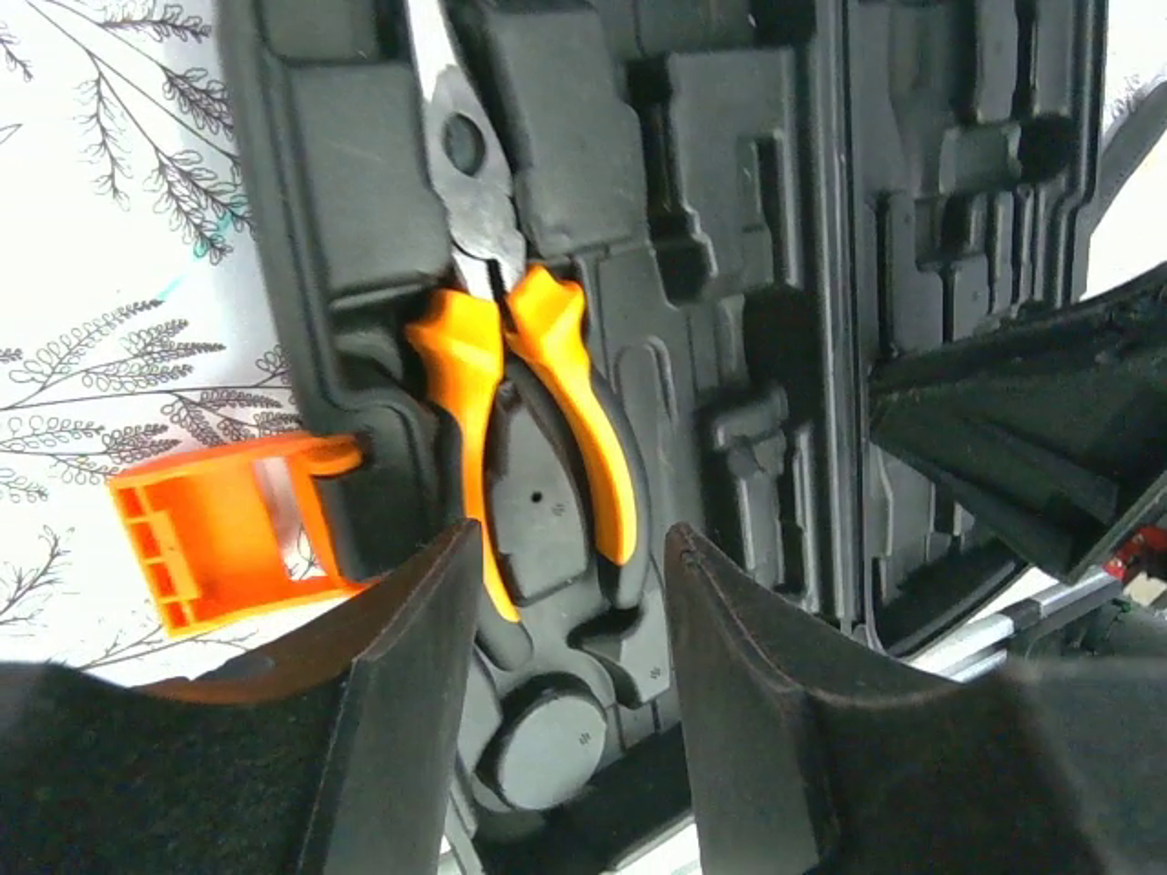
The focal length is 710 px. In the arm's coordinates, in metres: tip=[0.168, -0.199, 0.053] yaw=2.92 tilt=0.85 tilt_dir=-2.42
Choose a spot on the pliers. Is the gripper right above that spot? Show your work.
Pliers: pixel (507, 305)
Going straight down, the gripper lands at: (513, 505)
Error right in the picture ≈ -0.002 m
Error up in the picture ≈ 0.047 m
Picture right, in the arm's axes = (cos(yaw), sin(yaw)) = (cos(2.92), sin(2.92)) = (-0.976, 0.220)
Picture up, in the arm's axes = (-sin(yaw), cos(yaw)) = (-0.220, -0.976)
Move = error right × picture right + error up × picture up = -0.002 × (-0.976, 0.220) + 0.047 × (-0.220, -0.976) = (-0.008, -0.046) m
Goal = tip + move = (0.168, -0.199) + (-0.008, -0.046) = (0.160, -0.245) m
Distance to move = √((-0.008)² + (-0.046)²) = 0.047 m
Lined up (within 0.02 m)? 0.047 ≥ 0.02, so no
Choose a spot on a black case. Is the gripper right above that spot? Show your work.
Black case: pixel (788, 192)
Going straight down, the gripper lands at: (513, 505)
Error right in the picture ≈ 0.078 m
Error up in the picture ≈ 0.076 m
Picture right, in the arm's axes = (cos(yaw), sin(yaw)) = (cos(2.92), sin(2.92)) = (-0.976, 0.220)
Picture up, in the arm's axes = (-sin(yaw), cos(yaw)) = (-0.220, -0.976)
Move = error right × picture right + error up × picture up = 0.078 × (-0.976, 0.220) + 0.076 × (-0.220, -0.976) = (-0.093, -0.057) m
Goal = tip + move = (0.168, -0.199) + (-0.093, -0.057) = (0.075, -0.256) m
Distance to move = √((-0.093)² + (-0.057)²) = 0.109 m
Lined up (within 0.02 m)? 0.109 ≥ 0.02, so no
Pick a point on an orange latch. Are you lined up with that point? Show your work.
Orange latch: pixel (196, 511)
Going straight down, the gripper lands at: (513, 505)
Error right in the picture ≈ -0.065 m
Error up in the picture ≈ 0.006 m
Picture right, in the arm's axes = (cos(yaw), sin(yaw)) = (cos(2.92), sin(2.92)) = (-0.976, 0.220)
Picture up, in the arm's axes = (-sin(yaw), cos(yaw)) = (-0.220, -0.976)
Move = error right × picture right + error up × picture up = -0.065 × (-0.976, 0.220) + 0.006 × (-0.220, -0.976) = (0.062, -0.020) m
Goal = tip + move = (0.168, -0.199) + (0.062, -0.020) = (0.230, -0.219) m
Distance to move = √(0.062² + (-0.020)²) = 0.065 m
Lined up (within 0.02 m)? 0.065 ≥ 0.02, so no
